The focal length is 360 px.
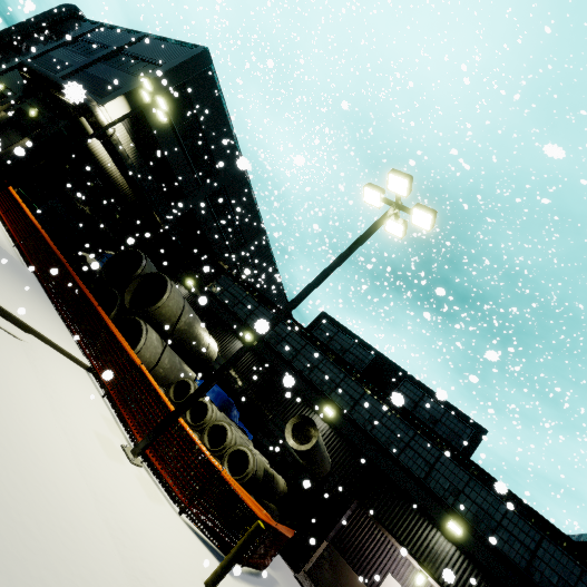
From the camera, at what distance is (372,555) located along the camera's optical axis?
1569 cm

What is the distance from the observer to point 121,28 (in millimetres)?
27036

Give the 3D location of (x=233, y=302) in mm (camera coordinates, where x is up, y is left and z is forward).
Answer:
(-489, 3745, 21860)

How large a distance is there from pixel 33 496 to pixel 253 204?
95.0 ft

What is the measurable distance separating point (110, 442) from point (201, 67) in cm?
2228

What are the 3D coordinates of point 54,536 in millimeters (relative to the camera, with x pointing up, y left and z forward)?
(-2847, 2831, 4260)

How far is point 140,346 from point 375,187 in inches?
376

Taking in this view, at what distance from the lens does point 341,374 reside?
1825 cm

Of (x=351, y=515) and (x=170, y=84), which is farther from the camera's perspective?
(x=170, y=84)

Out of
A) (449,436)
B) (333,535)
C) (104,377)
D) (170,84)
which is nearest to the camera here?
(104,377)

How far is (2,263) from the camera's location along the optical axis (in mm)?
9619

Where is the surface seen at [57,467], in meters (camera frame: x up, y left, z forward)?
(-2.61, 3.58, 5.40)

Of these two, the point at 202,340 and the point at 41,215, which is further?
the point at 41,215

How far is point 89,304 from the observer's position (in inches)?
448

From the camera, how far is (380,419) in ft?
55.2

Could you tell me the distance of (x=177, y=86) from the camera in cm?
2128

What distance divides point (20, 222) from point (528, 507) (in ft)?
76.5

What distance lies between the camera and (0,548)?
3488 millimetres

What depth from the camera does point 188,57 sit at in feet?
67.7

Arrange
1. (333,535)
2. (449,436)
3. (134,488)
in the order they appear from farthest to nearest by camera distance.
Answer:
(449,436)
(333,535)
(134,488)

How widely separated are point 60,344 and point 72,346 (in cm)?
104

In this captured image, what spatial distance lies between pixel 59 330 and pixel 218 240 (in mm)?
21461
